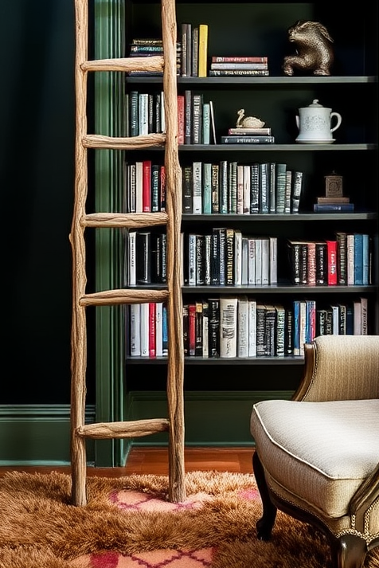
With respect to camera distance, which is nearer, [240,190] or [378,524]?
[378,524]

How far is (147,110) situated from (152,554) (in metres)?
1.58

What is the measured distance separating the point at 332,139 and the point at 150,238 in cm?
83

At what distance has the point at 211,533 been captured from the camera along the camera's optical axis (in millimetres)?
2694

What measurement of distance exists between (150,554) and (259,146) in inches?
58.5

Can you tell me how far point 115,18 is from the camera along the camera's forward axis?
311cm

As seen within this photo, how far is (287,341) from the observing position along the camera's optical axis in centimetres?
340

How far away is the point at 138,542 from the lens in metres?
2.65

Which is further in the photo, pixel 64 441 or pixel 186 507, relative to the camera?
pixel 64 441

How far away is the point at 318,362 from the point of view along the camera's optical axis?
2599 millimetres

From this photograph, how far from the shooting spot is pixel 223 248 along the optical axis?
3327 mm

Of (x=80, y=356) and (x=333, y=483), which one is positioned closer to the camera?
(x=333, y=483)

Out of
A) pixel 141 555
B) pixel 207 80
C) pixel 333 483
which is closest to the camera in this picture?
pixel 333 483

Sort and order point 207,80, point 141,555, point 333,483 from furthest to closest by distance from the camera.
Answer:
1. point 207,80
2. point 141,555
3. point 333,483

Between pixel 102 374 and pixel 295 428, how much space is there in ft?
3.77

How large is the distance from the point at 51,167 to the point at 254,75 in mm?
883

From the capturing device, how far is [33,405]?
3.47 metres

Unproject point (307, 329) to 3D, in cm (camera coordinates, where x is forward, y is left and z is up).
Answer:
(339, -47, -18)

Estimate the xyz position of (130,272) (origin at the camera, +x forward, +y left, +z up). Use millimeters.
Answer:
(3328, 227, 47)

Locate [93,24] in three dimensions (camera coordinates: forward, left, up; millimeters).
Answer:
(3243, 378, 1017)

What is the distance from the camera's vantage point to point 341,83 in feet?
10.4

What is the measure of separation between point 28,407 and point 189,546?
109 cm

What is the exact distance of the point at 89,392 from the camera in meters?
3.48
